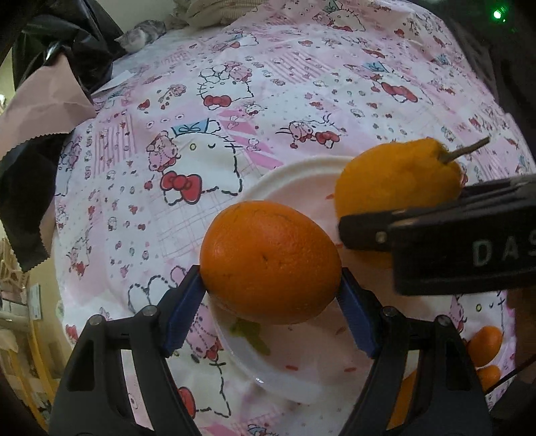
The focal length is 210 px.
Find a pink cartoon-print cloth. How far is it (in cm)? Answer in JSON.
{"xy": [296, 80], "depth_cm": 26.5}
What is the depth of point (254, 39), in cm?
33.9
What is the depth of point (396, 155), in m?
0.092
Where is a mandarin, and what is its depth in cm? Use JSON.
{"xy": [270, 267], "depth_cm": 8.9}
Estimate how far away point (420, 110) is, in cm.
21.0
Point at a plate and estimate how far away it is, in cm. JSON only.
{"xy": [315, 362], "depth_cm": 12.2}
